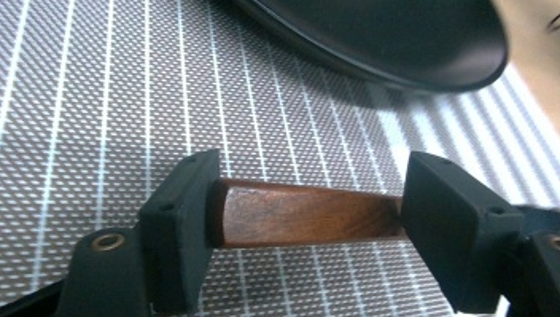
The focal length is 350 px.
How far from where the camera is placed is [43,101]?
0.102 metres

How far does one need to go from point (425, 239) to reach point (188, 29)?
0.117 metres

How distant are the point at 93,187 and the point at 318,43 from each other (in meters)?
0.089

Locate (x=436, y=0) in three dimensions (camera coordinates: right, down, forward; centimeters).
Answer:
(10.2, -10.2, 22.4)

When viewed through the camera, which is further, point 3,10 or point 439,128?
point 439,128

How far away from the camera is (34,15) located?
0.115 meters

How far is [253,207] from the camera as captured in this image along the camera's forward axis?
8.4cm

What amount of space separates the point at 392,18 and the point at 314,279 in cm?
15.9

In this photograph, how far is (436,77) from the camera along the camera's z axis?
0.163 m

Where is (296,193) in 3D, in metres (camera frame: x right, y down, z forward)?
(0.004, 0.009, 0.089)

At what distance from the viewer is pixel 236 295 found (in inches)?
3.78

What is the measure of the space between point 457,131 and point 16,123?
0.622 feet

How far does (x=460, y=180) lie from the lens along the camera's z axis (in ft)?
0.269

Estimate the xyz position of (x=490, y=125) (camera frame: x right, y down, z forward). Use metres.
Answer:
(0.124, -0.020, 0.201)

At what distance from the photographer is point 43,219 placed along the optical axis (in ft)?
0.283

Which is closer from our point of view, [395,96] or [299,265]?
[299,265]

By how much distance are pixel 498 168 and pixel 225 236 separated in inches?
6.48

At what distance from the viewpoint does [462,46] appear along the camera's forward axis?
0.640 feet

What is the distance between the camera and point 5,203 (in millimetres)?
85

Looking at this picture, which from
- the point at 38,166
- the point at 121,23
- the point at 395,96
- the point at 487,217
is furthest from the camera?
the point at 395,96

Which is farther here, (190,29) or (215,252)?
(190,29)

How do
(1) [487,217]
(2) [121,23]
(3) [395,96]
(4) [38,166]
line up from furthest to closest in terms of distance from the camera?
(3) [395,96] > (2) [121,23] > (4) [38,166] > (1) [487,217]

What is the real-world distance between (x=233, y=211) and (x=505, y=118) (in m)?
0.202
